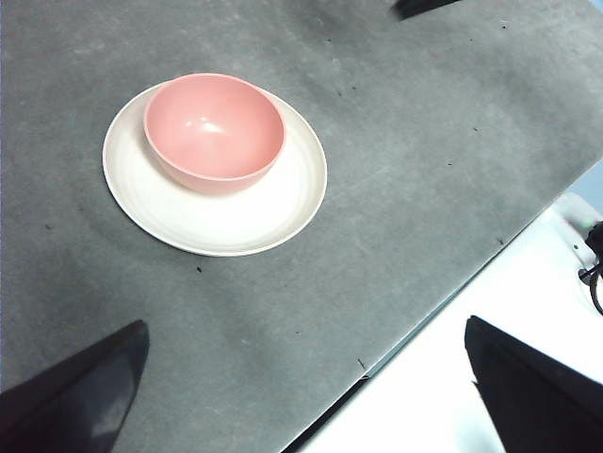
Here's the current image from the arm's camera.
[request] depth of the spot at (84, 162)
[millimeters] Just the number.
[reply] 384
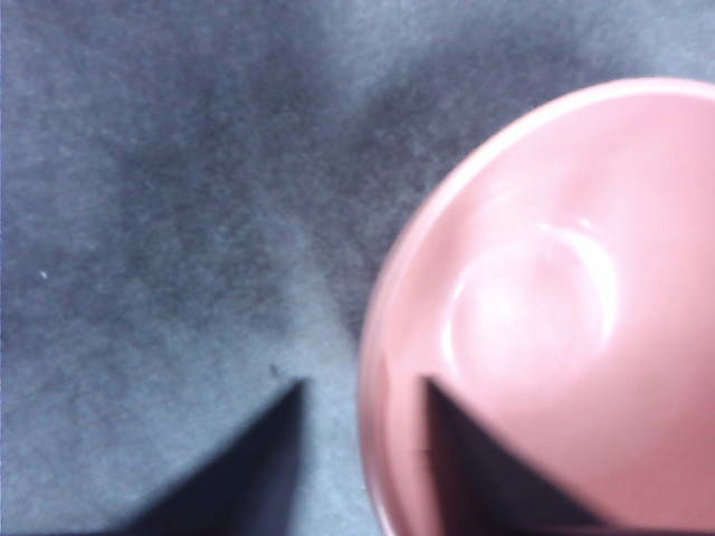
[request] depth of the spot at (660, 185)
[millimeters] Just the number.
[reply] 131
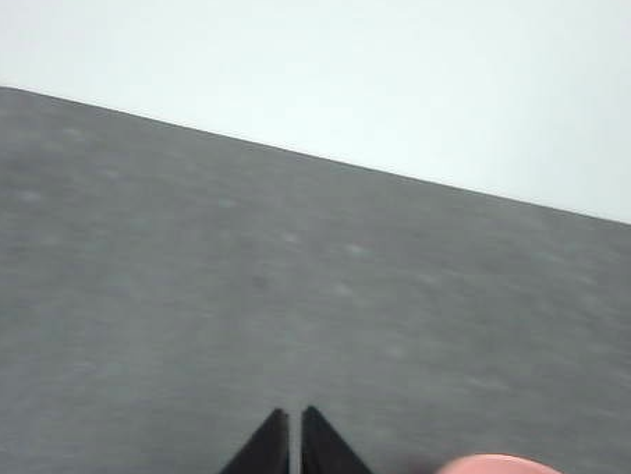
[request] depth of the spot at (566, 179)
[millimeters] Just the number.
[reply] 815
